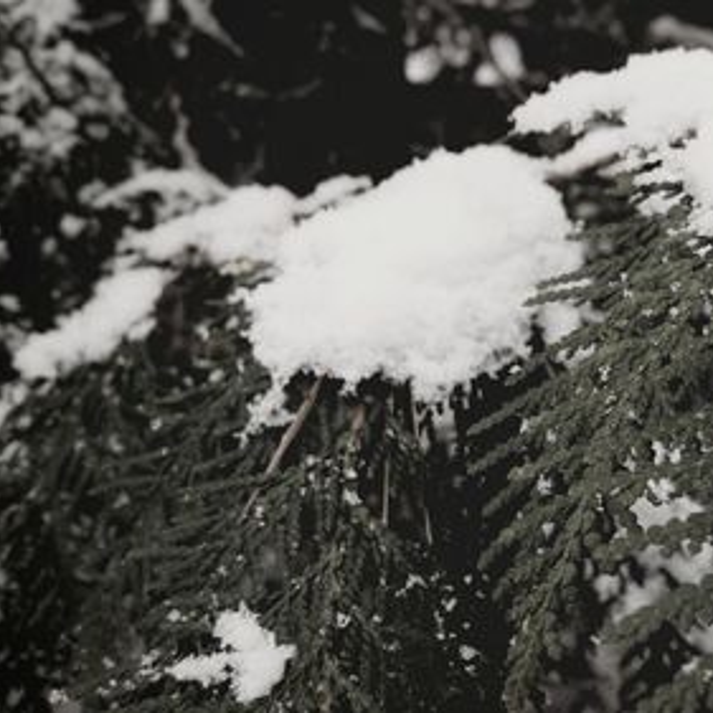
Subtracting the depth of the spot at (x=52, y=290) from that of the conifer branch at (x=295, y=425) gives -158 mm.
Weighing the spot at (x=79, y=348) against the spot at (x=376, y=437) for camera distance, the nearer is the spot at (x=376, y=437).
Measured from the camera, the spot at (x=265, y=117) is 662 mm away.
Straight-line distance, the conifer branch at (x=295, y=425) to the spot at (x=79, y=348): 133 mm.
